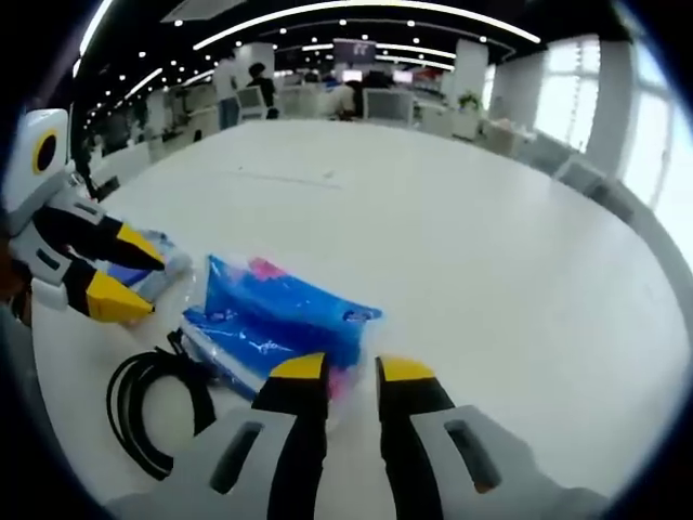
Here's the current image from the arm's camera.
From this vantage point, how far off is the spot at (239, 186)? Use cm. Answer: It's roughly 35.1 centimeters from the lens.
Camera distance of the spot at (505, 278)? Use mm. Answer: Roughly 214 millimeters from the viewpoint.
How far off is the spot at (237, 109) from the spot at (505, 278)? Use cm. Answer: That's roughly 365.6 centimeters.
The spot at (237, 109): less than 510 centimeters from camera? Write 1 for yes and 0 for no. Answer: 1
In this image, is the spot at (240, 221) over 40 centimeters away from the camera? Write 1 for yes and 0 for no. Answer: 0
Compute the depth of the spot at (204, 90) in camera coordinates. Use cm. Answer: The depth is 327.4 centimeters.
